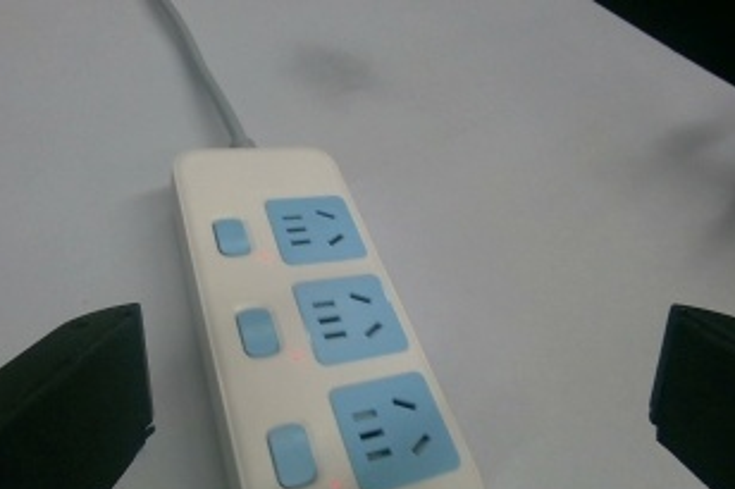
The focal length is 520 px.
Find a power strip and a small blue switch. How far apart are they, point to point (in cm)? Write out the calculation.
Power strip: pixel (351, 468), depth ≈ 15.2 cm
Small blue switch: pixel (292, 454), depth ≈ 15.0 cm
Offset across the image ≈ 1.8 cm
Depth offset = 15.2 − 15.0 = 0.2 cm
Distance = √(offset across the image² + depth offset²) = √(1.8² + 0.2²) = 1.8 cm
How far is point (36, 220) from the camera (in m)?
0.209
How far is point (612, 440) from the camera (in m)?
0.215
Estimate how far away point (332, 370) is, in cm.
17.0
